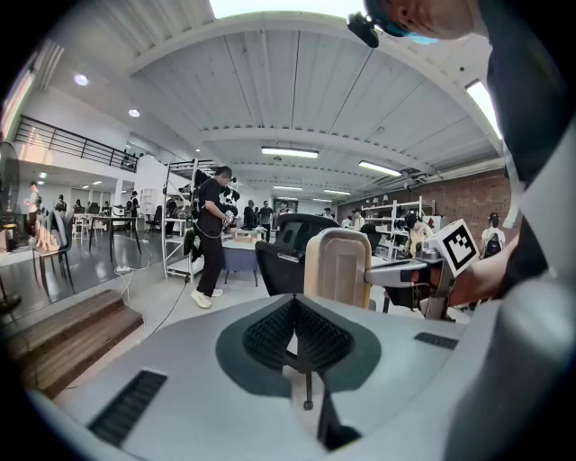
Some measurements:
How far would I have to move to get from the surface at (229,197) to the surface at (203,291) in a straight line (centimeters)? 274 centimeters
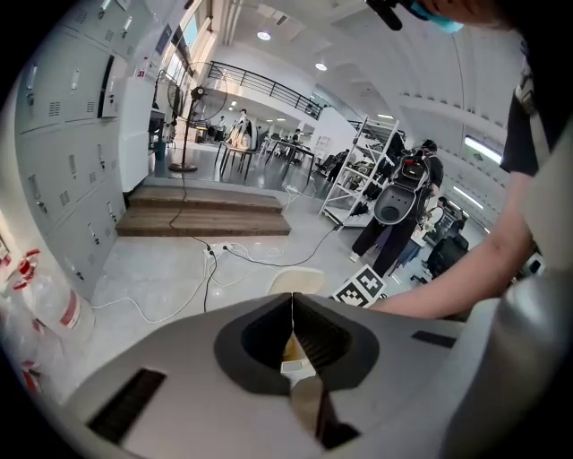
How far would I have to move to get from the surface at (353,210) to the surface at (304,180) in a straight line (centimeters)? 169 centimeters
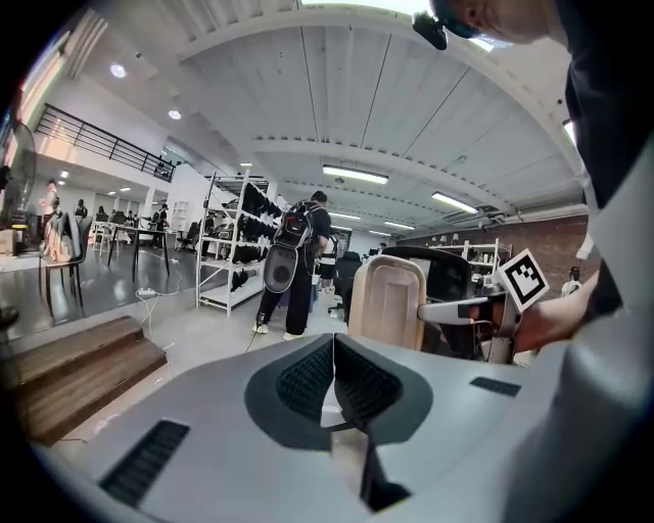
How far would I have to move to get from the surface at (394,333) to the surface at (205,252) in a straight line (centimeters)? 527 centimeters
